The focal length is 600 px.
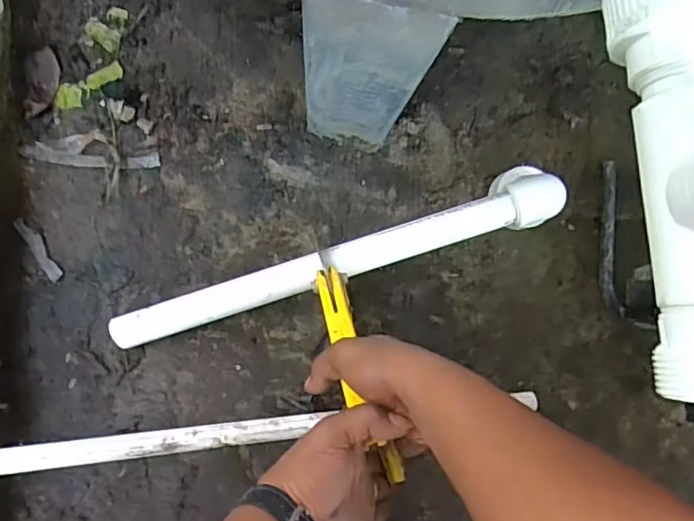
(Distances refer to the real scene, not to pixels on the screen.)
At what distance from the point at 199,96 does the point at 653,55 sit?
46.9cm

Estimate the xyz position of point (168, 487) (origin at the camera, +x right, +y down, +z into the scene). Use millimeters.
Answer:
(-174, 221, 580)

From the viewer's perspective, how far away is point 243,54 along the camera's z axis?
636 mm

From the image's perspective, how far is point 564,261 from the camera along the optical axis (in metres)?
0.631

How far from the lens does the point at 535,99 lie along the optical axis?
65.7 centimetres

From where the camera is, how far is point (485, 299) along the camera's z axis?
2.053 feet

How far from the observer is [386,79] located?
517 millimetres

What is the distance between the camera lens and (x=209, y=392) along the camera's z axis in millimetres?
598

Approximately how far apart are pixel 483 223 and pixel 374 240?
0.102 m

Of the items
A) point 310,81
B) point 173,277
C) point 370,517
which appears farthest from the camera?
point 173,277

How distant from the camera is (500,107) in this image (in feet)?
2.138

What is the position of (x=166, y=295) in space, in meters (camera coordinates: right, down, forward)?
(-0.183, 0.036, 0.602)

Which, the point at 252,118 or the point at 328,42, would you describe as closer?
the point at 328,42

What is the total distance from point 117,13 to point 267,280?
32.4 cm

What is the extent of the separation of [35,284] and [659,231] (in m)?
0.551

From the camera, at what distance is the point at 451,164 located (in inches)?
25.09

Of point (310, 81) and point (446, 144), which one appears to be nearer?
point (310, 81)

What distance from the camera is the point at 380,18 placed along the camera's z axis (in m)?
0.444

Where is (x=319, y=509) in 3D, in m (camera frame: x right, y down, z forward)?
(-0.018, 0.163, 0.390)

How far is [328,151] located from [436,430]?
0.343m

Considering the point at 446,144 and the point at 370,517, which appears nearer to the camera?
the point at 370,517

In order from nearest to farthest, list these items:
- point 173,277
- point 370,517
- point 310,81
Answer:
point 370,517, point 310,81, point 173,277

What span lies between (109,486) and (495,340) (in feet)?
1.348
